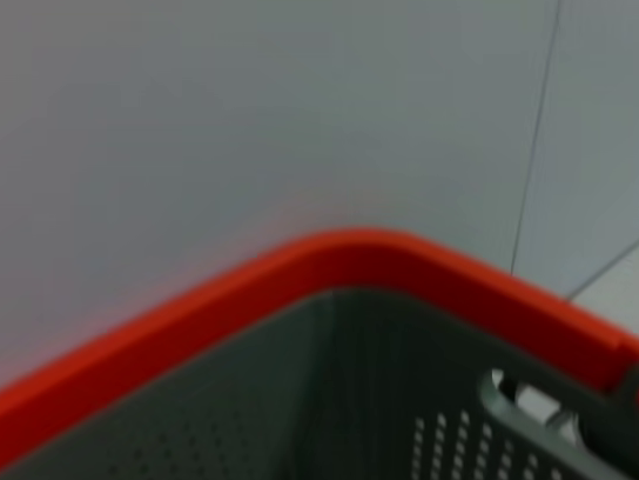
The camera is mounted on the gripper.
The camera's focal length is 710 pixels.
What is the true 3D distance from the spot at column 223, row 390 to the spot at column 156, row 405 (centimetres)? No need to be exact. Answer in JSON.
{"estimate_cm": 3}

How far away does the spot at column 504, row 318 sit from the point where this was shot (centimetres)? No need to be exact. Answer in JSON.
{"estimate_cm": 25}

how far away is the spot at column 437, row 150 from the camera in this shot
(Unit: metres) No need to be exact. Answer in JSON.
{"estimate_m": 0.31}

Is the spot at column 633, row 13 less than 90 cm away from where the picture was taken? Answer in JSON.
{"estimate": true}

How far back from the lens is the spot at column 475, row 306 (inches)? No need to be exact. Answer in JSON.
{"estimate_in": 10}

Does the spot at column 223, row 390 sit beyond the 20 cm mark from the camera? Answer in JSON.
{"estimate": true}

